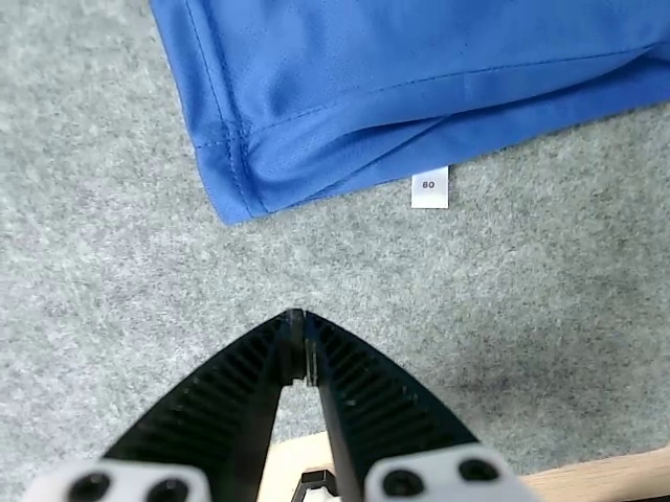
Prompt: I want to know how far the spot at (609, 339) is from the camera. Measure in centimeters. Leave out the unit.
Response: 21.0

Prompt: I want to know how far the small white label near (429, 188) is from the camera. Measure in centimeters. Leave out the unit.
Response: 19.1

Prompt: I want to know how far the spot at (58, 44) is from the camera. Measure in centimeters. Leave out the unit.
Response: 17.7

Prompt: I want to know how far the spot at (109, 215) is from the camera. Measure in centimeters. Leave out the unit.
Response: 19.9

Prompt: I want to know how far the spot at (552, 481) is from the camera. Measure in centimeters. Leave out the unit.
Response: 23.9

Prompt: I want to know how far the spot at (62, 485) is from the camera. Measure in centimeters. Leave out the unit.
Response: 6.8

